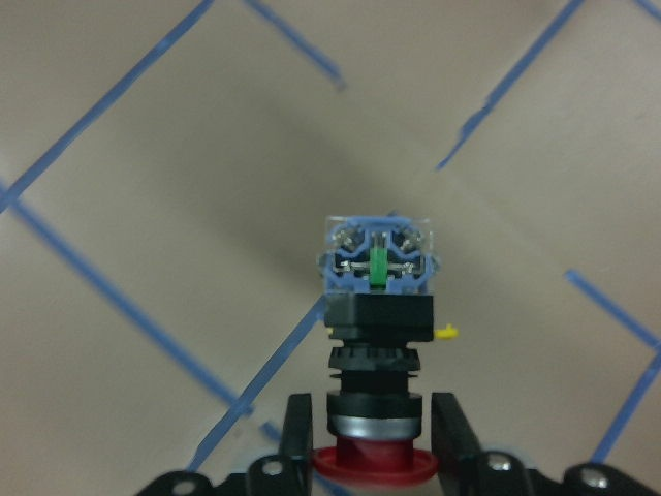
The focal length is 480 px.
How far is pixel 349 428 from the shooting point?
135 mm

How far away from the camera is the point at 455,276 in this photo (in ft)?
1.264

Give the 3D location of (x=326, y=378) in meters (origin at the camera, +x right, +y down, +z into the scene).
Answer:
(-0.005, 0.098, 0.364)

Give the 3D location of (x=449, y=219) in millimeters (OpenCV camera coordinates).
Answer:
(96, -25, 393)

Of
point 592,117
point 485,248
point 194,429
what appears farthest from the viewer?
point 592,117

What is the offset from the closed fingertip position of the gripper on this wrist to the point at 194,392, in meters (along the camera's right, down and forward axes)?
(-0.115, 0.048, 0.195)

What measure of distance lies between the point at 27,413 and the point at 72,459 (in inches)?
1.84

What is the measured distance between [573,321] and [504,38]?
0.828 ft

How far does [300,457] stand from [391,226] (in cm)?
7.1

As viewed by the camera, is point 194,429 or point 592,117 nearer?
point 194,429

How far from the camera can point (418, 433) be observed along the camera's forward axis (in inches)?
5.42

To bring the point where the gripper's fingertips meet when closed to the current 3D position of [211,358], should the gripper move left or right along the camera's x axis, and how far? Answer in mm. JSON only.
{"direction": "left", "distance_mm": 104}

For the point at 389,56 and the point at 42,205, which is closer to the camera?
the point at 42,205

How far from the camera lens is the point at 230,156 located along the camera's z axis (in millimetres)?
389

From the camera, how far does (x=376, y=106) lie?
40.5 cm

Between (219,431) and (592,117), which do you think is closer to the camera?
(219,431)

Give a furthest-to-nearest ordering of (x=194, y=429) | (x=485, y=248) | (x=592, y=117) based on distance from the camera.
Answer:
(x=592, y=117) > (x=485, y=248) > (x=194, y=429)

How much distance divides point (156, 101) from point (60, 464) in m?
0.284

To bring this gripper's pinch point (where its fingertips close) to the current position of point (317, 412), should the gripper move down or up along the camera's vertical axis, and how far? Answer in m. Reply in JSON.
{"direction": "down", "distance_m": 0.065}

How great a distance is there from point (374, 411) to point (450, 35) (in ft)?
1.252

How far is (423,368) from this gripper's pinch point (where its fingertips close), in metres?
0.221

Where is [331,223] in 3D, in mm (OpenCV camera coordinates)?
(-2, -21, 383)

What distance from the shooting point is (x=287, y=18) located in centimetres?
41.3

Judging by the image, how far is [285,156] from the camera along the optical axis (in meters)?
0.392

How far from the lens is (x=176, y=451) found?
348 millimetres

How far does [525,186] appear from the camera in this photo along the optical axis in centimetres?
40.3

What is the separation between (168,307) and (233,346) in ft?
0.190
